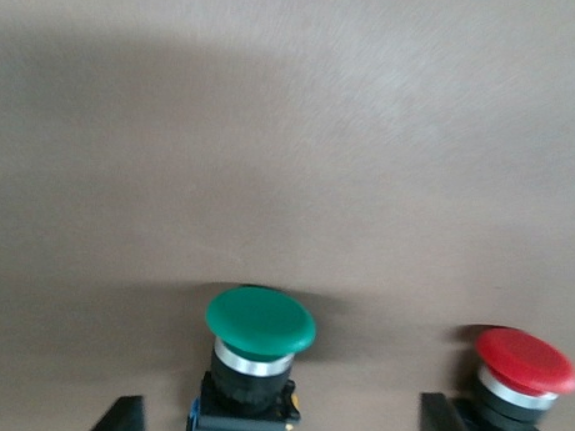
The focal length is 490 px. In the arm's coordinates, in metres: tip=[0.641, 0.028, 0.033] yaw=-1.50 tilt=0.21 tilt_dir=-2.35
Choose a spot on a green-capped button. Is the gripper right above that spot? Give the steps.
Green-capped button: pixel (251, 390)
Spot straight below the gripper: (281, 395)
Gap right in the image ≈ -0.010 m
Gap up in the image ≈ 0.006 m
Image right, in the arm's axes = (cos(yaw), sin(yaw)) = (cos(-1.50), sin(-1.50)) = (0.071, -0.997)
Image up, in the arm's axes = (-sin(yaw), cos(yaw)) = (0.997, 0.071)
Move = gap right × image right + gap up × image up = -0.010 × (0.071, -0.997) + 0.006 × (0.997, 0.071) = (0.005, 0.010) m
Goal = tip + move = (0.641, 0.028) + (0.005, 0.010) = (0.646, 0.038) m
Length of the move = √(0.005² + 0.010²) = 0.011 m
Lined up (within 0.02 m)? 0.011 < 0.02, so yes
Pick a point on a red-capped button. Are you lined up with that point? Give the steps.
Red-capped button: pixel (521, 367)
Spot straight below the gripper: (281, 395)
Gap right in the image ≈ 0.090 m
Gap up in the image ≈ 0.003 m
Image right, in the arm's axes = (cos(yaw), sin(yaw)) = (cos(-1.50), sin(-1.50)) = (0.071, -0.997)
Image up, in the arm's axes = (-sin(yaw), cos(yaw)) = (0.997, 0.071)
Move = gap right × image right + gap up × image up = 0.090 × (0.071, -0.997) + 0.003 × (0.997, 0.071) = (0.009, -0.090) m
Goal = tip + move = (0.641, 0.028) + (0.009, -0.090) = (0.650, -0.062) m
Length of the move = √(0.009² + (-0.090)²) = 0.090 m
Lined up (within 0.02 m)? 0.090 ≥ 0.02, so no
